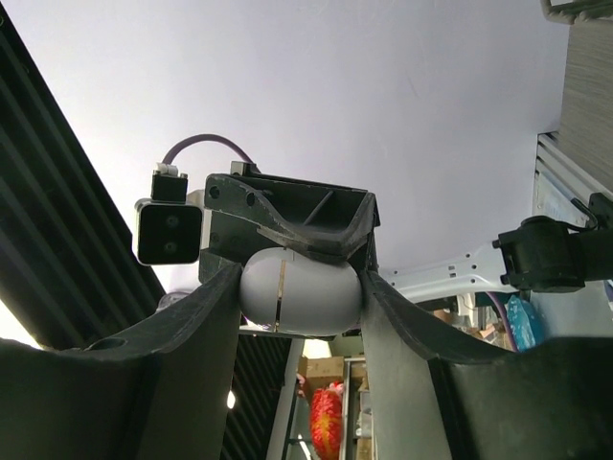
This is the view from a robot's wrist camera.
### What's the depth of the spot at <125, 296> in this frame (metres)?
2.134m

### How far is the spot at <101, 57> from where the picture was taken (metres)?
0.708m

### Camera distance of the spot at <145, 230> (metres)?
0.245m

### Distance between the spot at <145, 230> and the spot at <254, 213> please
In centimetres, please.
9.2cm

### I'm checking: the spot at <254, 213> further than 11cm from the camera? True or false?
True

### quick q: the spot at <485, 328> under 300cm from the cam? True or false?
True

